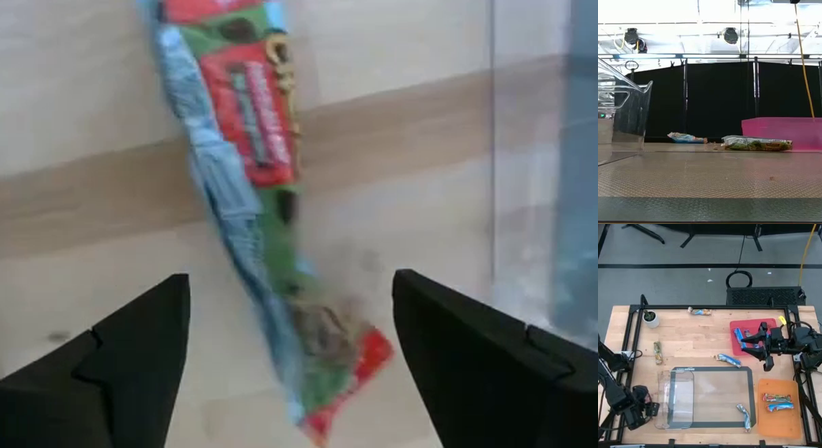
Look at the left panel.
For the red-and-green granola bar seen at x=238, y=136, give the up-or-down offset from the gripper's boresight in the wrist image. 3.5 centimeters up
Do you need to move left to be aligned with the red-and-green granola bar seen at x=238, y=136? Write 1 for yes and 0 for no. 1
Distance the end effector must still advance to come level with the red-and-green granola bar seen at x=238, y=136? ~1.0 centimeters
